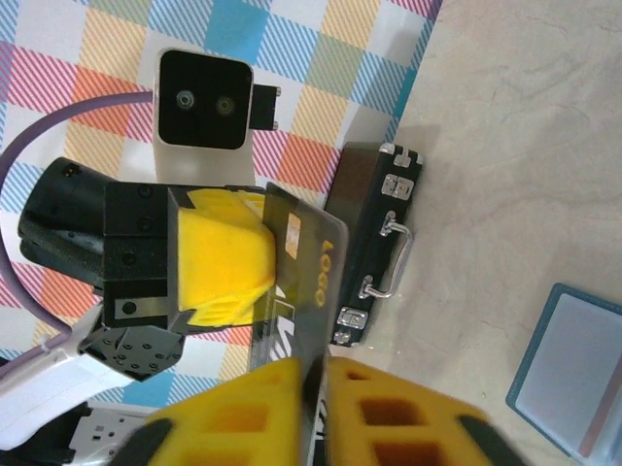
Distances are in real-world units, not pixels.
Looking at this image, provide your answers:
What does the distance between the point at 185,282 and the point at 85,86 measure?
624 millimetres

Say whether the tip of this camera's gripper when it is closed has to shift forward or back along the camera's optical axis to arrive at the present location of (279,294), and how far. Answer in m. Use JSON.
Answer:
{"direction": "forward", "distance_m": 0.019}

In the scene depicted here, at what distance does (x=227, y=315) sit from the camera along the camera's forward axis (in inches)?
5.54

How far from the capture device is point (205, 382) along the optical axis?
787mm

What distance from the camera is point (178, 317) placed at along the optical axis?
129 mm

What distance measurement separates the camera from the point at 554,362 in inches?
10.62

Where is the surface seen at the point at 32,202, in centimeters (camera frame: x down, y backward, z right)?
(-1.8, -21.5, -15.6)

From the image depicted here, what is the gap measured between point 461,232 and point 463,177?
67 mm

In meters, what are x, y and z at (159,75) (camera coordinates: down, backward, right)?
(-0.071, -0.170, -0.066)

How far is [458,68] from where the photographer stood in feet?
1.638

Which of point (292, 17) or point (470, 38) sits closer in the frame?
point (470, 38)

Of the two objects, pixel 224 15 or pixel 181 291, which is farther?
pixel 224 15

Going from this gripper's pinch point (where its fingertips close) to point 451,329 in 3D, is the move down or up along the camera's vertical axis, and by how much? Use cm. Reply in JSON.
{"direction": "down", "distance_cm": 6.3}

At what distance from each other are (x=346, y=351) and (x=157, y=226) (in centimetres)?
49.5

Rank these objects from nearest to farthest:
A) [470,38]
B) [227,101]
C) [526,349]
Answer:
[227,101] < [526,349] < [470,38]

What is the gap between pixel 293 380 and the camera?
3.06 inches

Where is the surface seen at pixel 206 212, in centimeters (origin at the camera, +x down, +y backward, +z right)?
(-0.7, -12.6, -3.3)

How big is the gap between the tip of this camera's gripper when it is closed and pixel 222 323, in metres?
0.067

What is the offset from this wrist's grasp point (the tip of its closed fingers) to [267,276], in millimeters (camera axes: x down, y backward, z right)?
(-22, -22, -13)

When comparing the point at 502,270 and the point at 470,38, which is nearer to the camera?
the point at 502,270

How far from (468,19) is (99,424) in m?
0.672

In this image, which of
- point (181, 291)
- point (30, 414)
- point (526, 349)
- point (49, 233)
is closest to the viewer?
point (181, 291)

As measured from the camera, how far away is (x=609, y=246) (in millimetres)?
260

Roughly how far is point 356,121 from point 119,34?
0.412m

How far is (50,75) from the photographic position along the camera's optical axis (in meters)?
0.586

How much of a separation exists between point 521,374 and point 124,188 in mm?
307

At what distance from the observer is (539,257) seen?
12.22 inches
